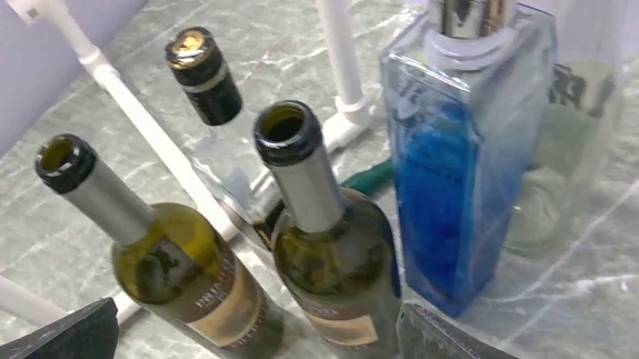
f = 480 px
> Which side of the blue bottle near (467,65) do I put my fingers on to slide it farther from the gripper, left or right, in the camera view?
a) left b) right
a) left
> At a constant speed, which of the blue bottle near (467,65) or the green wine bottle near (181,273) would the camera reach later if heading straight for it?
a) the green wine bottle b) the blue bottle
a) the green wine bottle
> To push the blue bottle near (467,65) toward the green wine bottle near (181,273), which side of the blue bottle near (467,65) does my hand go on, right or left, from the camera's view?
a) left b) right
b) right
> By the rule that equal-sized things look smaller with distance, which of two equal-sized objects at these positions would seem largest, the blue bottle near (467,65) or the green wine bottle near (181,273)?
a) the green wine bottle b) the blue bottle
b) the blue bottle
